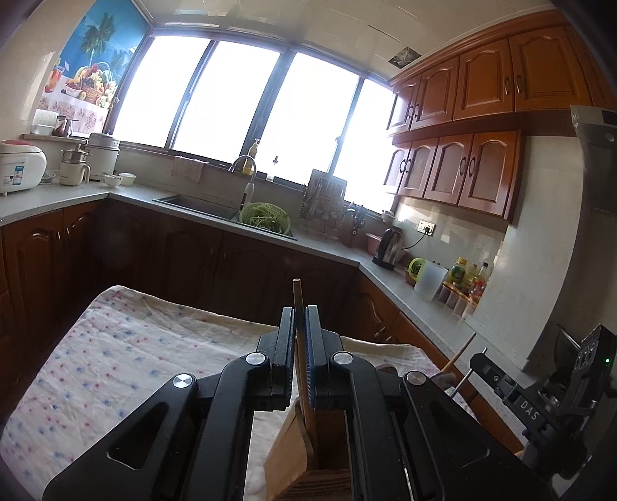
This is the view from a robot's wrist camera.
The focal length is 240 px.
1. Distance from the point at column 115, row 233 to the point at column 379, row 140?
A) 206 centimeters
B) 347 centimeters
A
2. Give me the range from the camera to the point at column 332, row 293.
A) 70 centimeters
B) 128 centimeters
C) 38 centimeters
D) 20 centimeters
B
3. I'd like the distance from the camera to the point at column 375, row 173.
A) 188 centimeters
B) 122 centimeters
A
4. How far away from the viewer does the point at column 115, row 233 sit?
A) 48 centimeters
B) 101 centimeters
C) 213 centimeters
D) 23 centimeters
B
